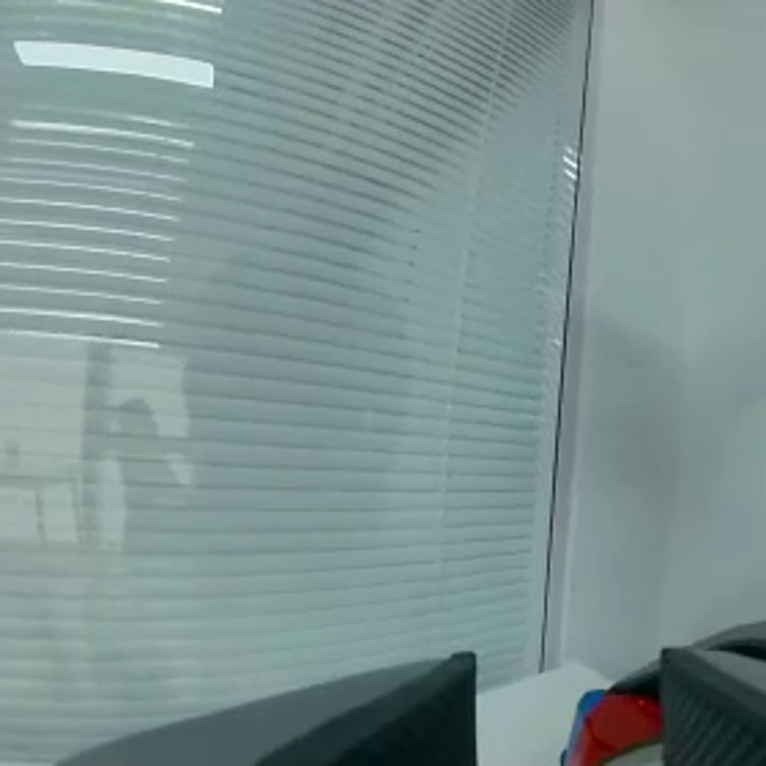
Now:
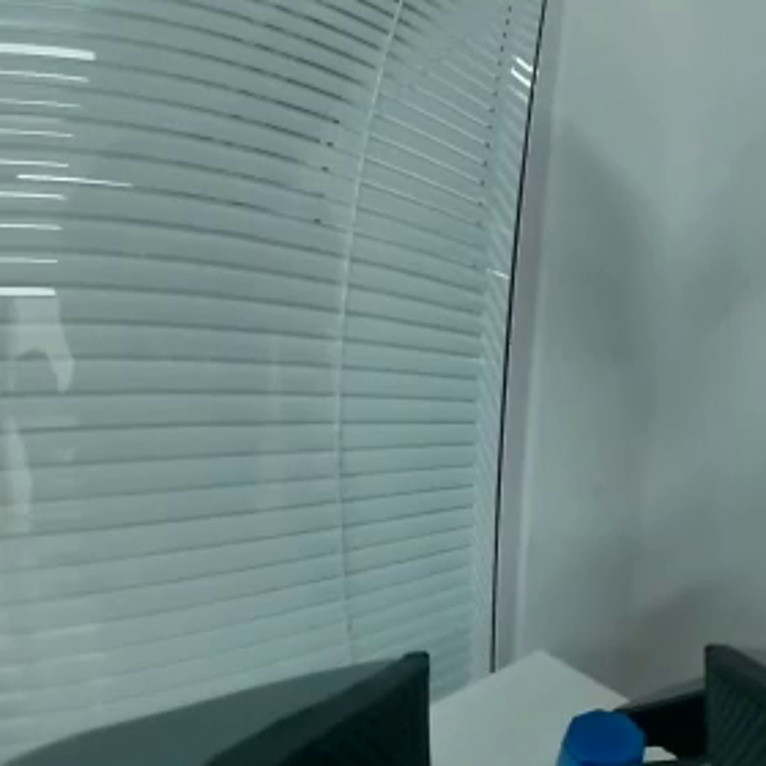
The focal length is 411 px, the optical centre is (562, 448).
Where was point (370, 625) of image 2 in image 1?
[452, 631]
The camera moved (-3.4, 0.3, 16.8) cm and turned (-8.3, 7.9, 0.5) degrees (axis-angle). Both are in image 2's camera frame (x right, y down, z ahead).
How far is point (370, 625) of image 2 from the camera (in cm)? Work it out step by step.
Same point in image 1: (452, 631)
Lens distortion: too large to triangulate
Estimated depth ≈ 36.2 cm
